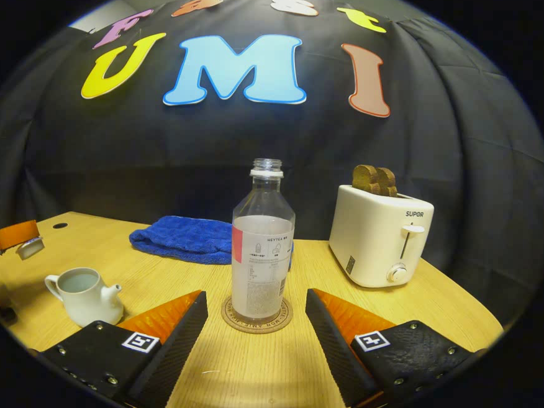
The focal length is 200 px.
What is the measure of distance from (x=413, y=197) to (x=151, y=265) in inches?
27.15

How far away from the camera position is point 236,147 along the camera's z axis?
427 millimetres

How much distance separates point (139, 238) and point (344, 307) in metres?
0.383

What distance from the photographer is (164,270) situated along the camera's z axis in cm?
27.4

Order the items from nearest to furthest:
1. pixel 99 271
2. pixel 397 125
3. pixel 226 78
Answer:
pixel 99 271 → pixel 226 78 → pixel 397 125

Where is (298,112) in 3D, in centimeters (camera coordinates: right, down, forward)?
(6.7, -24.7, 42.1)

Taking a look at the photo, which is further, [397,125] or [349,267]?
[397,125]

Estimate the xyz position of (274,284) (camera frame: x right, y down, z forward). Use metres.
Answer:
(0.003, 0.084, 0.169)

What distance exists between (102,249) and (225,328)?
0.328m

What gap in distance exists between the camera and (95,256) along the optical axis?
0.253 m

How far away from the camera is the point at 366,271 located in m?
0.255

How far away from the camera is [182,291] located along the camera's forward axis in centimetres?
22.9

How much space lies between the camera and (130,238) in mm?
316

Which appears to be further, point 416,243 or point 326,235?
point 326,235

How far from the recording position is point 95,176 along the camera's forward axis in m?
0.413

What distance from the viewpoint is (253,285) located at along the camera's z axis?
6.48 inches

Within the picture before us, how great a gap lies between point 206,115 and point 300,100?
0.753ft

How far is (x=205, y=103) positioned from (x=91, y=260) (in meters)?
0.464

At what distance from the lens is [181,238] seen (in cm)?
34.2

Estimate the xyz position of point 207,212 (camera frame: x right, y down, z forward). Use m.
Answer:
(-0.159, 0.022, 0.463)

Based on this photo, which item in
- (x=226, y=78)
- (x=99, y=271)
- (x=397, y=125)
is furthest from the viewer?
(x=397, y=125)

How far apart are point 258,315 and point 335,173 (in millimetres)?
395

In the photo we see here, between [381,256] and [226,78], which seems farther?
[226,78]
